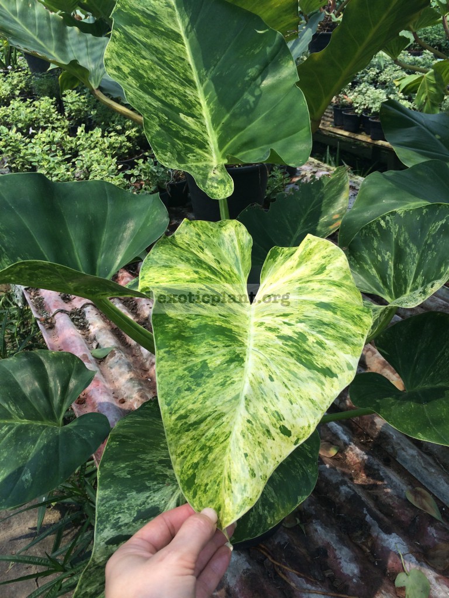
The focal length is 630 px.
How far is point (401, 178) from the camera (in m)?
0.904
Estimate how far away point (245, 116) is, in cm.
82.5
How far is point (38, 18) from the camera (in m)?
1.245
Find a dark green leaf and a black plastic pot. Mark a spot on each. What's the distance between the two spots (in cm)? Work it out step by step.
Dark green leaf: pixel (282, 492), depth ~ 67.0 cm
Black plastic pot: pixel (241, 194), depth ~ 140.0 cm
Difference across the image ~ 43.6 cm
Depth difference = 140.0 - 67.0 = 73.0 cm
Total distance = sqrt(difference across the image**2 + depth difference**2) = sqrt(43.6**2 + 73.0**2) = 85.0 cm
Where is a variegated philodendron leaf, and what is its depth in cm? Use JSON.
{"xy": [245, 354], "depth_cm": 56.0}
